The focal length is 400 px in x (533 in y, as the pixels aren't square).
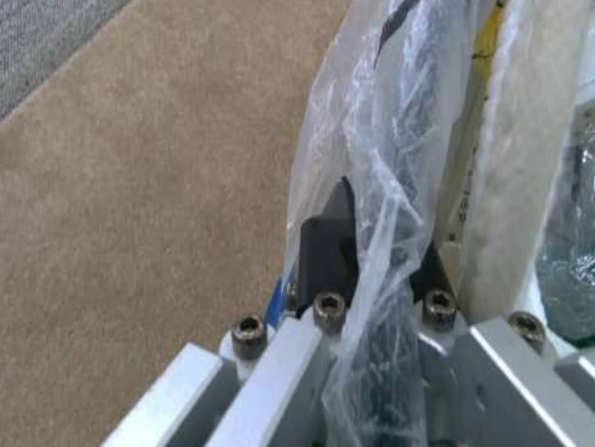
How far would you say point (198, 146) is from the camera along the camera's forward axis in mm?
500

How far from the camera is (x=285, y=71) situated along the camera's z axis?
1.919 ft

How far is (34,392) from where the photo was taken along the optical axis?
0.362 metres

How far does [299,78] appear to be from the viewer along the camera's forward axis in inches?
23.09

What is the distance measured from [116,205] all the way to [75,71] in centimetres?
16.3

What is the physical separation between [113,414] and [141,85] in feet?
1.003

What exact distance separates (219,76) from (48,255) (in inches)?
10.51

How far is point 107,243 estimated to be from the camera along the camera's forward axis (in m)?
0.429

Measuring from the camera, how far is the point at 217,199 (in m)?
0.476

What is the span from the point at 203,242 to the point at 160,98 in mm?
170

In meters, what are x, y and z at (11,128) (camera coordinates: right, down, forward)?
(-0.319, -0.080, 0.462)

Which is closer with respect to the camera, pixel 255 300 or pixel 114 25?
pixel 255 300

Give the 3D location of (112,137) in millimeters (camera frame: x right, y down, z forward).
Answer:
(-217, -76, 483)

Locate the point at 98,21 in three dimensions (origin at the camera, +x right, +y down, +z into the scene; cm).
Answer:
(-27.2, -20.7, 55.8)

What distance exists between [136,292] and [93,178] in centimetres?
11.8

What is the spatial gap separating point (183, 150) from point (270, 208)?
0.389ft

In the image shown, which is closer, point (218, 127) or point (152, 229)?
point (152, 229)

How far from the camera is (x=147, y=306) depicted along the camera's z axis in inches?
16.14

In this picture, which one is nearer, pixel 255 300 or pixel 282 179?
pixel 255 300

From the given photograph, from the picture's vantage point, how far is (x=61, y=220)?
0.431m

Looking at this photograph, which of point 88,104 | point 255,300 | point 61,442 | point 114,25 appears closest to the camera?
point 61,442

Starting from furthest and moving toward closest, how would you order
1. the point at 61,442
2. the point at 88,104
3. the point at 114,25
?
the point at 114,25
the point at 88,104
the point at 61,442

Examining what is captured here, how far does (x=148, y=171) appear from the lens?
47.4cm
